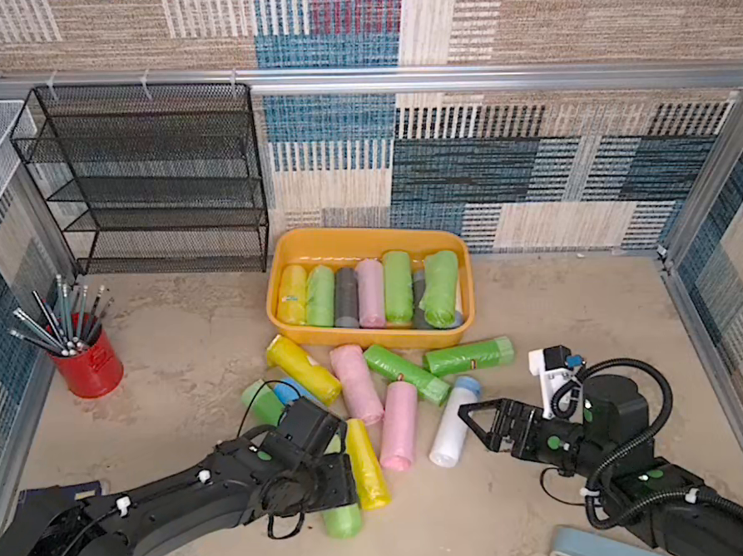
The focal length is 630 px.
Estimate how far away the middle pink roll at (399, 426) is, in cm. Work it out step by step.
Edge pixels: (399, 382), (399, 469)
Real size ≈ 14.1 cm
Size in pixels = 469 - 382 = 87 px
Distance = focal length × real size / size in pixels = 630 × 14.1 / 87 = 102.1 cm
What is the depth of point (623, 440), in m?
0.67
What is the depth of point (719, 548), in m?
0.55
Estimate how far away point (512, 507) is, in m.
0.91
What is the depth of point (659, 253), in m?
1.26
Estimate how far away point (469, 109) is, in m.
1.03
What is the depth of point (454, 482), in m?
0.94
